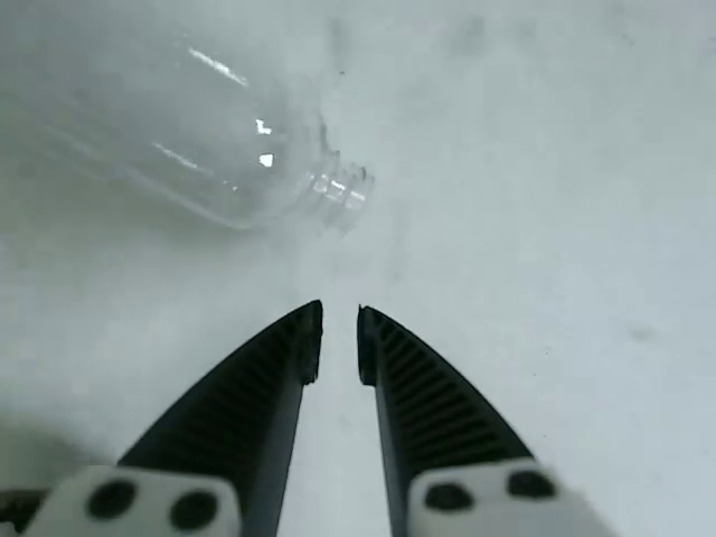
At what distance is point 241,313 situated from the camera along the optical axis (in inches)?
6.63

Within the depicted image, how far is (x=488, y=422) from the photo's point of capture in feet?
0.304

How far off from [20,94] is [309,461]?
154 millimetres

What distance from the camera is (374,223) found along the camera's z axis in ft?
0.550

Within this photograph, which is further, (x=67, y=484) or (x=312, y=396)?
(x=312, y=396)

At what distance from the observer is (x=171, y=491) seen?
74 mm

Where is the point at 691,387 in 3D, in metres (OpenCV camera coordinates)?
(0.132, 0.048, 0.205)

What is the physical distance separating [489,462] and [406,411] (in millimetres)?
18

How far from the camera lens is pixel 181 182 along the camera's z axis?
155 mm

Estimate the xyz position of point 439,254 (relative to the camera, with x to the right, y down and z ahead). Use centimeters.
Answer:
(2.5, -0.5, 17.4)

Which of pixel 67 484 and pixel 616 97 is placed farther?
pixel 616 97

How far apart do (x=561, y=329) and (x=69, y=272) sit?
0.171 meters

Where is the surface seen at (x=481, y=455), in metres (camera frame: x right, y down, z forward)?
(0.019, 0.032, 0.086)

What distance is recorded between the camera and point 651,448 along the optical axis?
212mm

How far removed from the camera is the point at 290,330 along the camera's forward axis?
122 mm

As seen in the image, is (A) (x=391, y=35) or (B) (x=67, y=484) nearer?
(B) (x=67, y=484)

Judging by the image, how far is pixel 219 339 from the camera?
0.170 metres

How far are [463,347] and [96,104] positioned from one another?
144 millimetres

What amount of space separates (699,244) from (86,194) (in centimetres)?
21.2

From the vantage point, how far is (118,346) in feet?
0.544

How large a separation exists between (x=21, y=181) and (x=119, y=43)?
5.0cm
